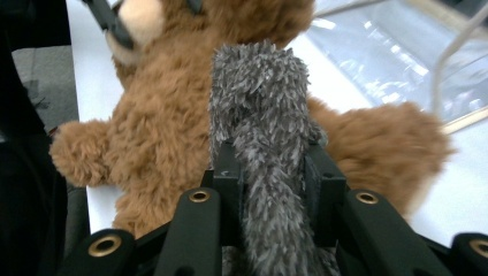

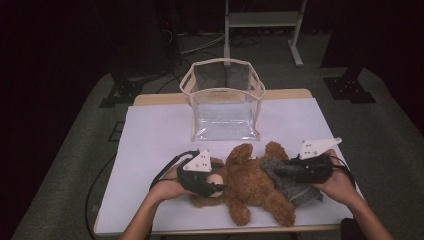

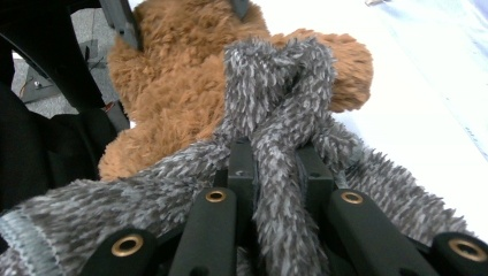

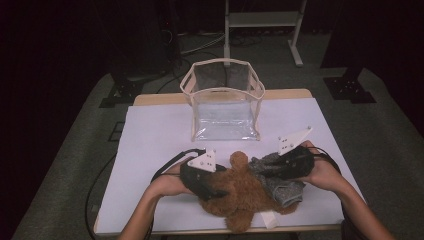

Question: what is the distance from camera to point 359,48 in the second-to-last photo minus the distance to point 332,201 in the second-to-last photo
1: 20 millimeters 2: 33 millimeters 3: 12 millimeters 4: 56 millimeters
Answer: 4

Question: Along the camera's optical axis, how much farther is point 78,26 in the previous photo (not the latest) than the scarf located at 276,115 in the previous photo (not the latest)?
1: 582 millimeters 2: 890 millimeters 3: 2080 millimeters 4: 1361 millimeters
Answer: 4

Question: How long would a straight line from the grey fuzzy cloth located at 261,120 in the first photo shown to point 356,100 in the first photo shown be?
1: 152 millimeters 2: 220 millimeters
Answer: 2

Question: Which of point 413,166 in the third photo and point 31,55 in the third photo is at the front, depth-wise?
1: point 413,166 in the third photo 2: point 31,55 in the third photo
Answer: 1

